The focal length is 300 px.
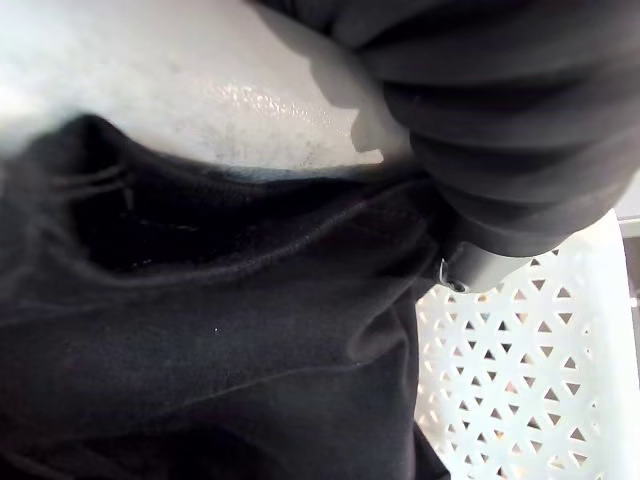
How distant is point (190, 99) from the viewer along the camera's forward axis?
0.173ft

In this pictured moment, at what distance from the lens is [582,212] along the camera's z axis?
0.210 ft

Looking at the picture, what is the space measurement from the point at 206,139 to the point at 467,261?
0.08 metres

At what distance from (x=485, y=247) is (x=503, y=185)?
27 mm

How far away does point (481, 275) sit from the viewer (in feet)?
0.30

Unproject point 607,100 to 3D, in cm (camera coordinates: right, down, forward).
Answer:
(4.1, -2.2, 4.4)

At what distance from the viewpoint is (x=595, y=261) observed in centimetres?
10.0

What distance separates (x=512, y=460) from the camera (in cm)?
12.7

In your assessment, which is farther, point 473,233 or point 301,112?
point 473,233

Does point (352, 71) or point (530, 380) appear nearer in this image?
point (352, 71)

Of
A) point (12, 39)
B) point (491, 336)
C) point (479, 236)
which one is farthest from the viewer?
point (491, 336)

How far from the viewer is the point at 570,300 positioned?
0.11 meters

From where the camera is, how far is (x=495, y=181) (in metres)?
0.06

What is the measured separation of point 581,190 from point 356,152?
0.04m

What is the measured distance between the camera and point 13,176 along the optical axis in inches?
1.92

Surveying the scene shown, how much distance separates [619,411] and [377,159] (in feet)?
0.38

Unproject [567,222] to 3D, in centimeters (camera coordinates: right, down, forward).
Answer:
(5.2, -0.6, 6.6)

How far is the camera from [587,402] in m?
0.10

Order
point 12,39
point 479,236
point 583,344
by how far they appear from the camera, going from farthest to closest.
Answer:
point 583,344
point 479,236
point 12,39

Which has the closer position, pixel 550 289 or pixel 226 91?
pixel 226 91

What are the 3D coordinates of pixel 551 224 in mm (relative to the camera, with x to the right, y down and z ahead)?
(49, -6, 66)

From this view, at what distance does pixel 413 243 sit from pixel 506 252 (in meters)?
0.02

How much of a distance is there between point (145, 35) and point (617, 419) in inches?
6.40
